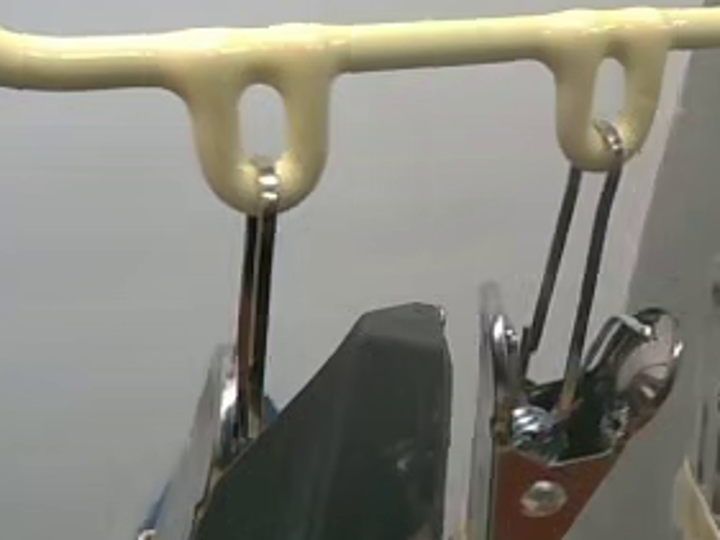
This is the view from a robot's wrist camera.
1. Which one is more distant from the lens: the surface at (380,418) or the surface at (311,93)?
The surface at (311,93), by depth.
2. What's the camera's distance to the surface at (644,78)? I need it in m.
0.128 meters or so.
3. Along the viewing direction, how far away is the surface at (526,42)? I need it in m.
0.122 meters or so.
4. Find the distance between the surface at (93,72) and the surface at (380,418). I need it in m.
Somewhere around 0.041 meters.
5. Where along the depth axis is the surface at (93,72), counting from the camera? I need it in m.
Close to 0.094 meters.
